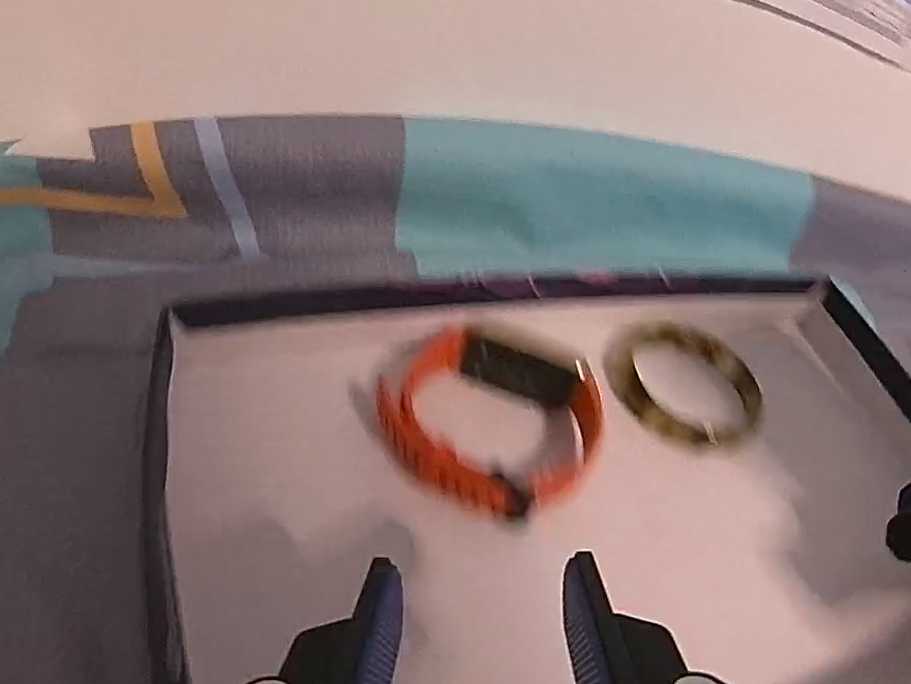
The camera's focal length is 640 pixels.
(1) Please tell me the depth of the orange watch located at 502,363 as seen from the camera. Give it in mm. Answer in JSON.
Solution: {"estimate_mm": 213}
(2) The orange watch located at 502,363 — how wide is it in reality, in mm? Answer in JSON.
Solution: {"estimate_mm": 76}
